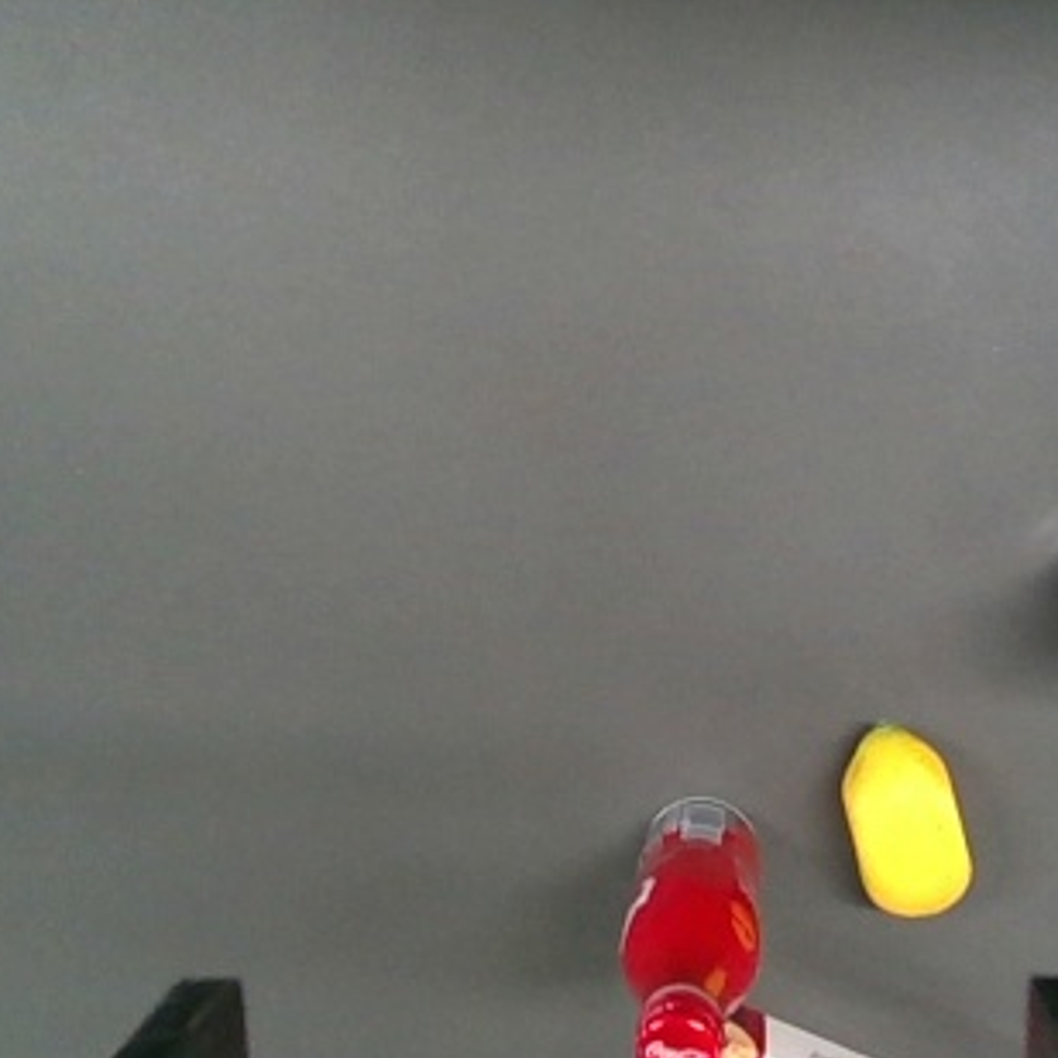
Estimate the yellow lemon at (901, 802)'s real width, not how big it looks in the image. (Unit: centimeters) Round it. About 4 centimeters
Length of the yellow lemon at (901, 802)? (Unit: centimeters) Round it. About 8 centimeters
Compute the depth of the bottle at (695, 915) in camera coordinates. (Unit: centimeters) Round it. About 48 centimeters
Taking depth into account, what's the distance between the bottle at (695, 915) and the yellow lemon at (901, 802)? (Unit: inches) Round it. About 4 inches
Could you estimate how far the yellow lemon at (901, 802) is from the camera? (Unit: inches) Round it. About 22 inches
